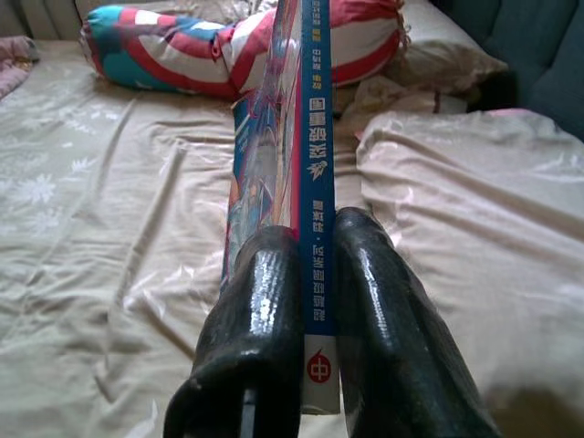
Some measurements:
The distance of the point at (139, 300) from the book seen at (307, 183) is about 0.468 m.
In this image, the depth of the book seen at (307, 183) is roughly 0.092 m.
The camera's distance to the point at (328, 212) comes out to 0.090 m.
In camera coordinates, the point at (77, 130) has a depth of 0.870 m.
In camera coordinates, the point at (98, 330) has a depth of 0.462 m.
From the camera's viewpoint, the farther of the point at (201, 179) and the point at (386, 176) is the point at (201, 179).
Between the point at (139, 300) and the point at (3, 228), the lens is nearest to the point at (139, 300).
